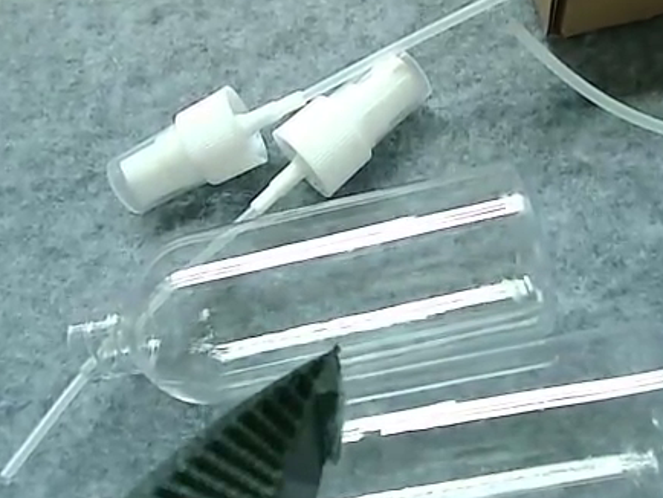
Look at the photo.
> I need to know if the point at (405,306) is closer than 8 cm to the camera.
No
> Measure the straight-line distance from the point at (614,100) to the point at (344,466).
Approximately 12.1 cm.
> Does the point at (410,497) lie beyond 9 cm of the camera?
Yes
